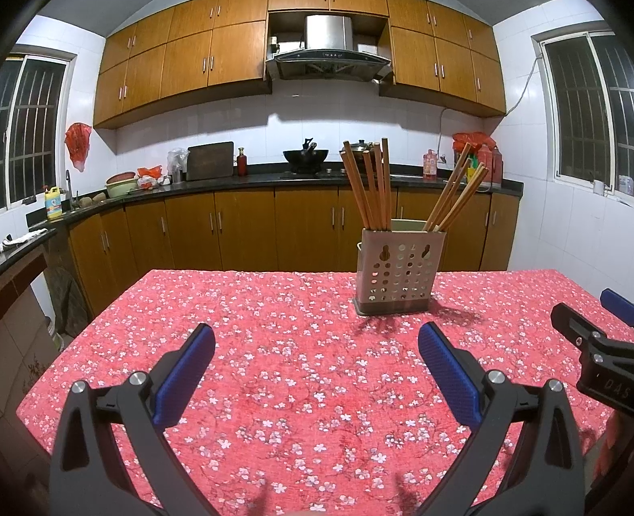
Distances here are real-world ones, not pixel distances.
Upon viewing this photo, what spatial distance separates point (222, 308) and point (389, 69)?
1.878 m

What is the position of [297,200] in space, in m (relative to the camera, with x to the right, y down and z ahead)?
(-0.118, -0.343, 1.453)

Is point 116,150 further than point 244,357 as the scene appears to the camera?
Yes

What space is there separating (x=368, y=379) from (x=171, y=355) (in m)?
0.247

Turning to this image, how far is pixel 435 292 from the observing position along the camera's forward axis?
17.93 inches

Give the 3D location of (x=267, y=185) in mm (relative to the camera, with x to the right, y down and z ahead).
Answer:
(-297, -430, 1410)

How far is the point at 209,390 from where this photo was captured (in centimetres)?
24.0

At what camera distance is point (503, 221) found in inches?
61.39

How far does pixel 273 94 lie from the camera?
1.682 m

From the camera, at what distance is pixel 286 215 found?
4.865 ft

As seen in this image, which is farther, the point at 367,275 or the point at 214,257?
the point at 214,257

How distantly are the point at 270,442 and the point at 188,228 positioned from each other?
1553 millimetres

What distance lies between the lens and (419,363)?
0.284 m

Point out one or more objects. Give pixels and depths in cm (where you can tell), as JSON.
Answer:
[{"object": "holder", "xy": [401, 271], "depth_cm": 36.7}, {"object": "black wok", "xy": [305, 155], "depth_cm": 150.8}, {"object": "long dark counter", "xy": [254, 182], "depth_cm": 141.1}, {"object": "silver hood", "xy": [329, 43]}, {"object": "table", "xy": [278, 357], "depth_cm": 30.2}]

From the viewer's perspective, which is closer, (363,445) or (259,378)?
(363,445)

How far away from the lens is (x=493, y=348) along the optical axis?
287 mm

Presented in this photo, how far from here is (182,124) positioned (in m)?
1.704

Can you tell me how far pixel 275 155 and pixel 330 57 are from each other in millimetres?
904
